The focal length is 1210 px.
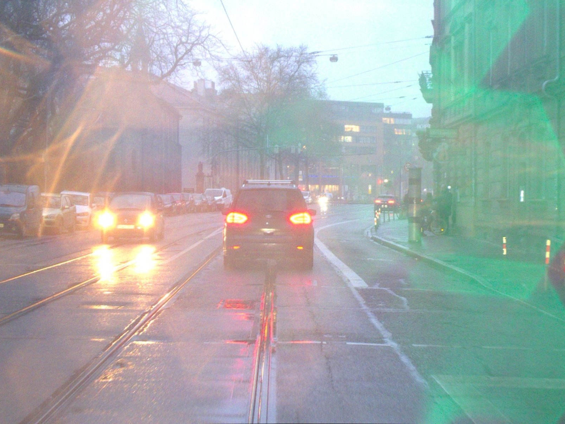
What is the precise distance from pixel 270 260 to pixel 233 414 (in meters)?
15.5

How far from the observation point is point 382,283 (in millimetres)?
21151

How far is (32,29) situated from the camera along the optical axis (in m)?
37.8

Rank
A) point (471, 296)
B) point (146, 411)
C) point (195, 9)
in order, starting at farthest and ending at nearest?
point (195, 9) → point (471, 296) → point (146, 411)

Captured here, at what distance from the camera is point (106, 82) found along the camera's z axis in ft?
221

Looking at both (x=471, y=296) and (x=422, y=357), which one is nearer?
(x=422, y=357)

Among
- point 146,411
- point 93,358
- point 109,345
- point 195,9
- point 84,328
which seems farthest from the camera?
point 195,9

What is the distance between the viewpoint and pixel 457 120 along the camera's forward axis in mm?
47103

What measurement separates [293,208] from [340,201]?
0.95 m

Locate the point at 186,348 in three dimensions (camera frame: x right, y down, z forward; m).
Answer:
(-0.94, 1.33, 11.93)

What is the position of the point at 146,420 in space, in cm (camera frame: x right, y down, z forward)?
(-92, 139, 815)

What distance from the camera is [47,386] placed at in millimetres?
9514

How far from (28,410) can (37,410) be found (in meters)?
0.06

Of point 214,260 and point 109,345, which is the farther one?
point 214,260

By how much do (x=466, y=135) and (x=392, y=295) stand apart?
1026 inches

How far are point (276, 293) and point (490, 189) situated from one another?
17621 millimetres

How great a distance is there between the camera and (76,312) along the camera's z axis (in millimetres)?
15001

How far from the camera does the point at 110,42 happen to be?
52294 mm

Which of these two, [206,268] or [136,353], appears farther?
[206,268]

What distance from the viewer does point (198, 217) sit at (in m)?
23.8

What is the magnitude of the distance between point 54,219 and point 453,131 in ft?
48.6

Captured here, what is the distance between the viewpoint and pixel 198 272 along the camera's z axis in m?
23.7

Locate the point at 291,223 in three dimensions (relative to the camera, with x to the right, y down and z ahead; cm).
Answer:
(18, 21, 2372)
